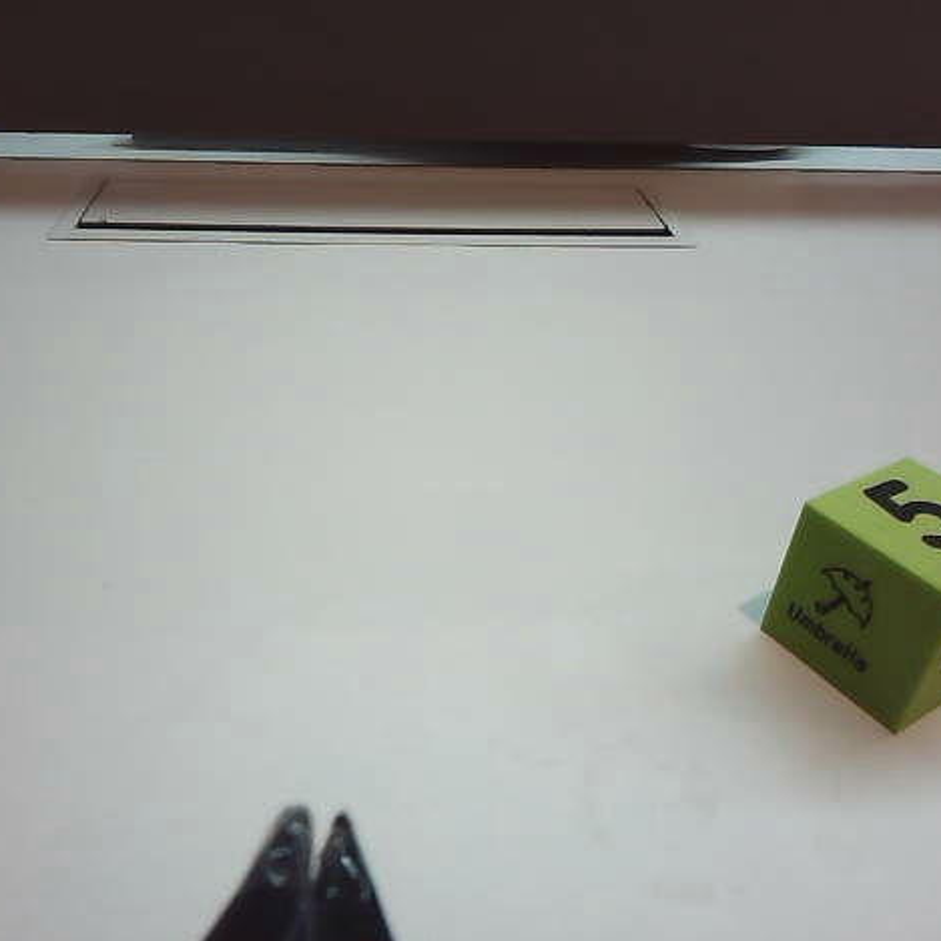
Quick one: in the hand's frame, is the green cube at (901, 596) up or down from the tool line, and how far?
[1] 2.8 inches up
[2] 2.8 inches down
[2] 2.8 inches down
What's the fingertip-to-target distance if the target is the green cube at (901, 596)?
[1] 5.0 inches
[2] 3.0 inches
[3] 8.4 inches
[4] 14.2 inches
[3] 8.4 inches
